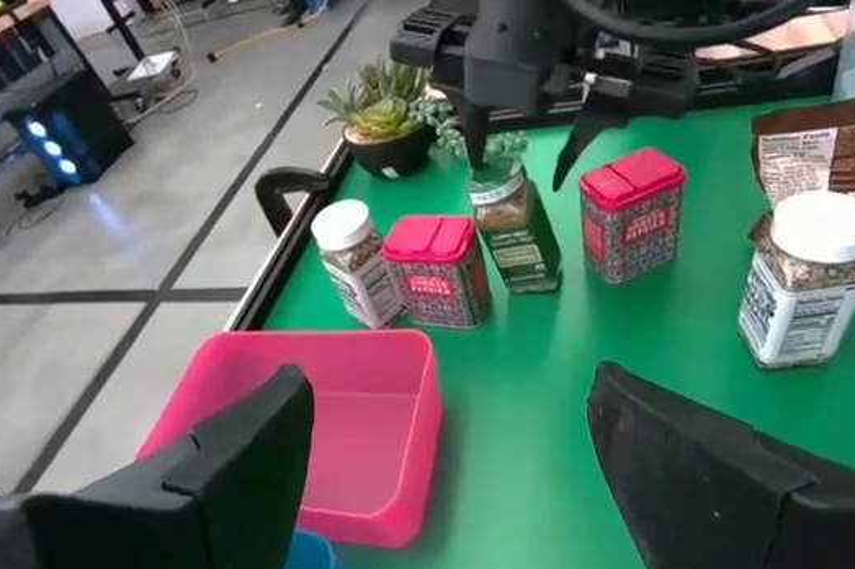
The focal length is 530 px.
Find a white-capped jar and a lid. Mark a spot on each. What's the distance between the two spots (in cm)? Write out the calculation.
White-capped jar: at (808, 277), depth ≈ 28.6 cm
Lid: at (826, 226), depth ≈ 27.8 cm
Gap in the image plane ≈ 2.7 cm
Depth gap = 28.6 - 27.8 = 0.8 cm
Straight-line distance = √(gap in the image plane² + depth gap²) = √(2.7² + 0.8²) = 2.8 cm
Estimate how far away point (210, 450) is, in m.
0.068
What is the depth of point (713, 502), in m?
0.068
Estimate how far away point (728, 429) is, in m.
0.074
